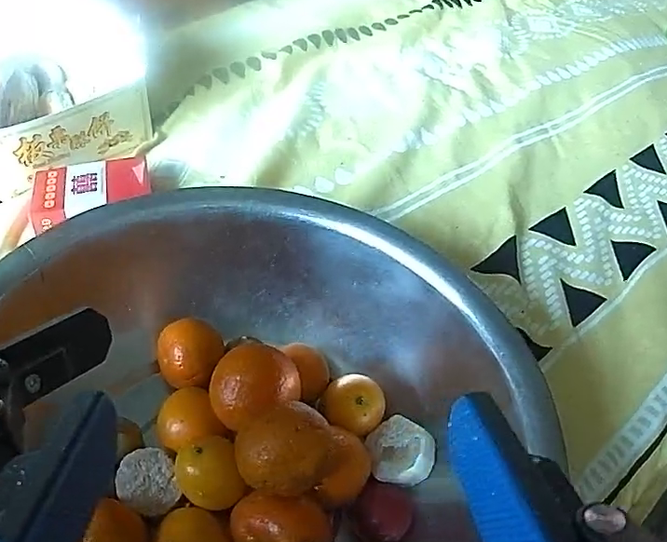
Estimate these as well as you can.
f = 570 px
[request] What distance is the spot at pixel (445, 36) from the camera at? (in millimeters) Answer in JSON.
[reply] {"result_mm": 577}
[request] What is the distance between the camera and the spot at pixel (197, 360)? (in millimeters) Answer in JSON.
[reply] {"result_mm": 283}
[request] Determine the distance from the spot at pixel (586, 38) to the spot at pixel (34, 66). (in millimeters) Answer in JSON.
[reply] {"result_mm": 592}
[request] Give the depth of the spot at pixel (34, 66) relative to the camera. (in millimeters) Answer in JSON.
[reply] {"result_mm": 410}
